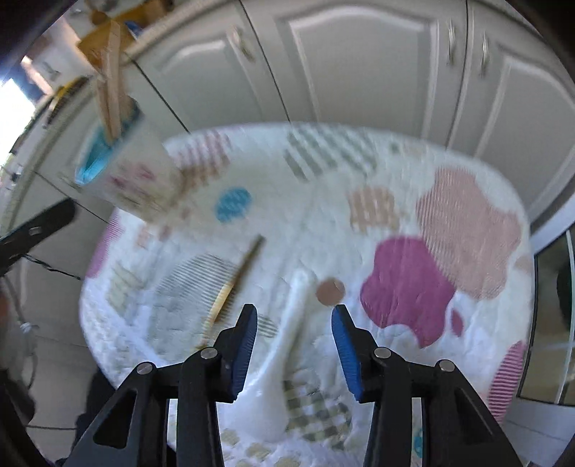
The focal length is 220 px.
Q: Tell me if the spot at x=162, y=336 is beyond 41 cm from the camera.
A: No.
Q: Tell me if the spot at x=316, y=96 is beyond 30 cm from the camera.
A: Yes.
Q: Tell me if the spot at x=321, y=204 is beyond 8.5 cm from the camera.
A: Yes.
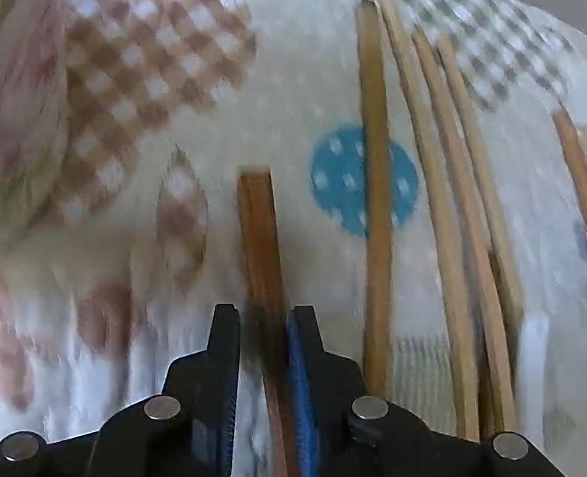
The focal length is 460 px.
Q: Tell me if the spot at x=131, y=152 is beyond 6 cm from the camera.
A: Yes.
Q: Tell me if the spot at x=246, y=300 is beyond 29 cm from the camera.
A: No.
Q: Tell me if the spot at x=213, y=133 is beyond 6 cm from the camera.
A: Yes.
